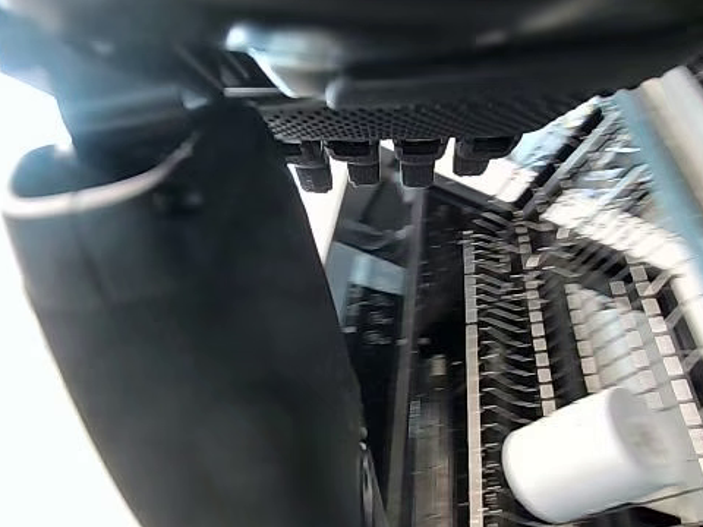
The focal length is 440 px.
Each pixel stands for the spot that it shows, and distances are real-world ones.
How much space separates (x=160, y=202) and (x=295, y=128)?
0.036 m

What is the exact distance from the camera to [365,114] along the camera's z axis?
0.074 meters

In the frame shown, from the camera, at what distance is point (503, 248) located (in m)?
0.647

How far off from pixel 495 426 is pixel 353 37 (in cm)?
49.5

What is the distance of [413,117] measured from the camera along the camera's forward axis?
3.15 inches

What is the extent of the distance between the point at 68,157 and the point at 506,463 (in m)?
0.431

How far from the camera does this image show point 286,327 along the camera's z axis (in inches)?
2.42

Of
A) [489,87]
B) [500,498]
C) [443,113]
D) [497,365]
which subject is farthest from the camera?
[497,365]

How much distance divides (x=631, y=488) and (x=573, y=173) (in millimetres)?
402

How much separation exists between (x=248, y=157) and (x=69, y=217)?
21 mm

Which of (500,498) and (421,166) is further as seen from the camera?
(500,498)

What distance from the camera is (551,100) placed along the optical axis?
0.059m

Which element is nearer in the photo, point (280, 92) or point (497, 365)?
point (280, 92)

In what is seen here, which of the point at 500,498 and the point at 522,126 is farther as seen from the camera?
the point at 500,498

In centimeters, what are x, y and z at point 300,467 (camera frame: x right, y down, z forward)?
(-0.7, 2.9, 6.4)

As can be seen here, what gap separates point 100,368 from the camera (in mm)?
56

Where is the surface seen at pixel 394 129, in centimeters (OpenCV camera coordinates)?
(0.8, -2.6, 8.4)

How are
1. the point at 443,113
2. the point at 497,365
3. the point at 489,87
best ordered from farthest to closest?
1. the point at 497,365
2. the point at 443,113
3. the point at 489,87

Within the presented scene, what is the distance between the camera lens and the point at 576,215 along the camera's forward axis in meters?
0.601

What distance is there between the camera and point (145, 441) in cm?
6.0

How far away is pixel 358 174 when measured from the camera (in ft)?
0.425

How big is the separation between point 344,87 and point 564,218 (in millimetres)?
642

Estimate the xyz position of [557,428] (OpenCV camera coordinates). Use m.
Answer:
(0.178, 0.142, 0.371)
